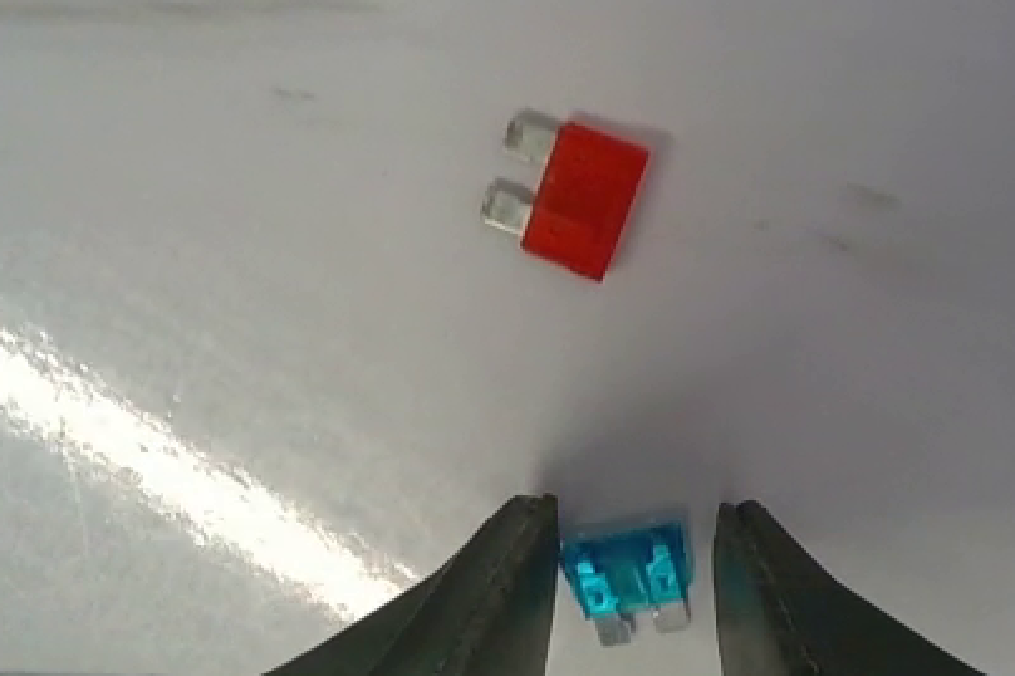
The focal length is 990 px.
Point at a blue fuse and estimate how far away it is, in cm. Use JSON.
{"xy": [626, 569], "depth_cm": 15.0}
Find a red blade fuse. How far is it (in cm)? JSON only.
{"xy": [571, 222], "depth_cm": 13.4}
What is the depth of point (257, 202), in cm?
13.5
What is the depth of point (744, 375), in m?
0.144
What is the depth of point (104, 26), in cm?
12.7
